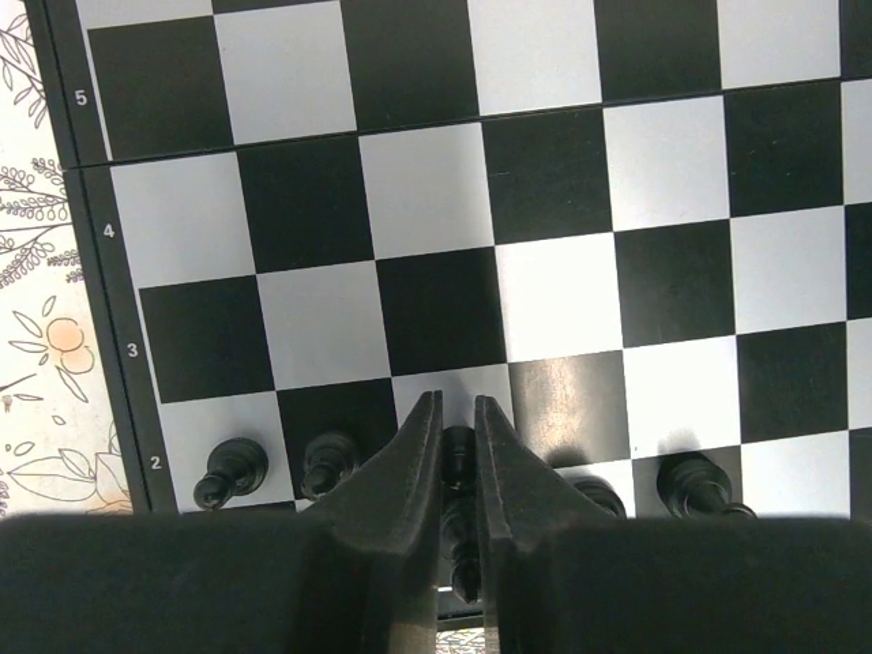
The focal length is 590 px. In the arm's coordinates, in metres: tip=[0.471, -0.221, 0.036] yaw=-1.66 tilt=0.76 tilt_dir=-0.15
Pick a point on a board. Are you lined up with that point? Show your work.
Board: pixel (658, 218)
Spot straight below the gripper: (461, 397)
Gap right in the image ≈ 0.052 m
Gap up in the image ≈ 0.049 m
Image right, in the arm's axes = (cos(yaw), sin(yaw)) = (cos(-1.66), sin(-1.66)) = (-0.089, -0.996)
Image up, in the arm's axes = (-sin(yaw), cos(yaw)) = (0.996, -0.089)
Move = gap right × image right + gap up × image up = 0.052 × (-0.089, -0.996) + 0.049 × (0.996, -0.089) = (0.044, -0.056) m
New position = tip + move = (0.471, -0.221) + (0.044, -0.056) = (0.515, -0.277) m
Length of the move = √(0.044² + (-0.056)²) = 0.071 m
Lined up (within 0.02 m)? 0.071 ≥ 0.02, so no
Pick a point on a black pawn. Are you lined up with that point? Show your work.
Black pawn: pixel (237, 459)
Spot straight below the gripper: (461, 397)
Gap right in the image ≈ -0.059 m
Gap up in the image ≈ -0.015 m
Image right, in the arm's axes = (cos(yaw), sin(yaw)) = (cos(-1.66), sin(-1.66)) = (-0.089, -0.996)
Image up, in the arm's axes = (-sin(yaw), cos(yaw)) = (0.996, -0.089)
Move = gap right × image right + gap up × image up = -0.059 × (-0.089, -0.996) + (-0.015) × (0.996, -0.089) = (-0.010, 0.060) m
New position = tip + move = (0.471, -0.221) + (-0.010, 0.060) = (0.461, -0.161) m
Length of the move = √((-0.010)² + 0.060²) = 0.061 m
Lined up (within 0.02 m)? 0.061 ≥ 0.02, so no
